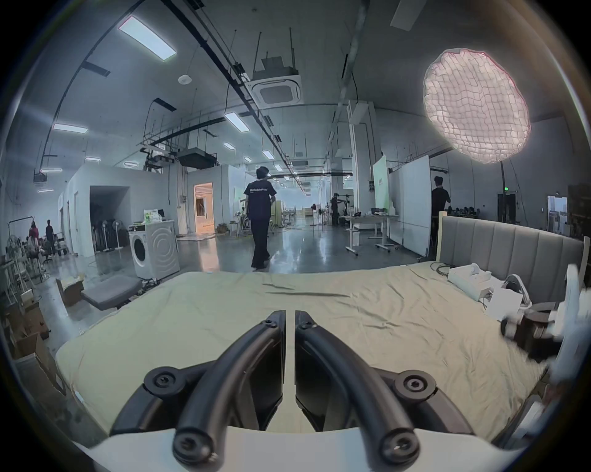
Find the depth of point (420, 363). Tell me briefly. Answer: Depth: 0.31 metres.
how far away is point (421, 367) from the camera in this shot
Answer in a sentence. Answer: The camera is 0.30 metres from point (421, 367).
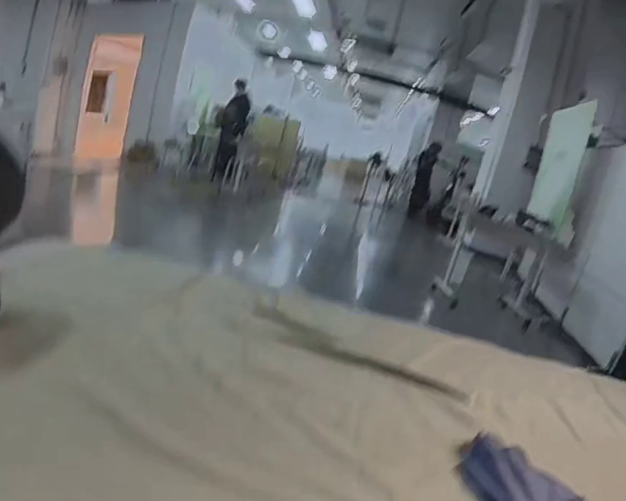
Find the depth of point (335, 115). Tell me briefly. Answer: Depth: 7.30 metres.
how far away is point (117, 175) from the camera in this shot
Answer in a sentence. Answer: The camera is 5.45 metres from point (117, 175).
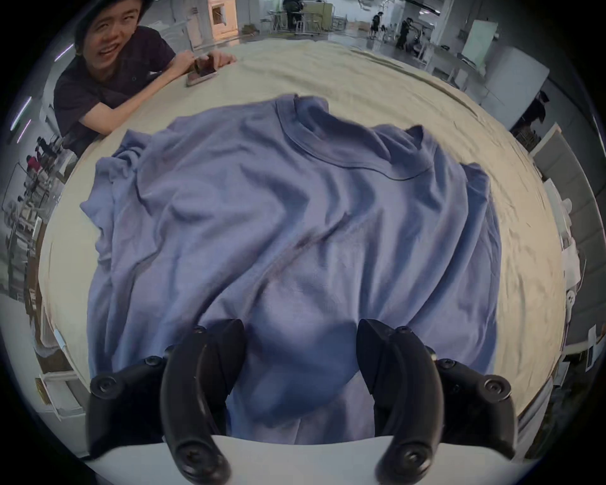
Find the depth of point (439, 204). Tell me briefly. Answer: Depth: 0.16 metres.
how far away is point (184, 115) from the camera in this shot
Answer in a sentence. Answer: The camera is 0.17 metres from point (184, 115).
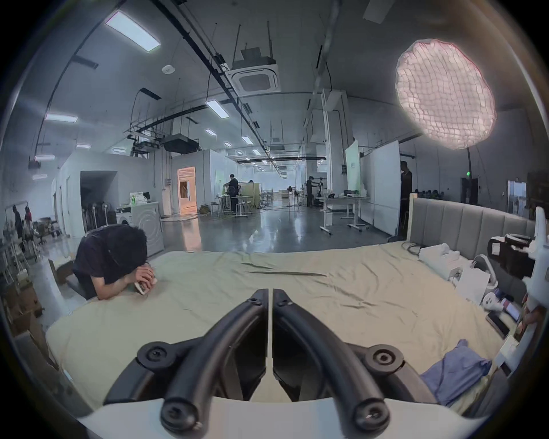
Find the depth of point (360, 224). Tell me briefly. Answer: Depth: 3.61 metres.
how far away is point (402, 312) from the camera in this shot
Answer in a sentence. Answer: The camera is 0.39 metres from point (402, 312).
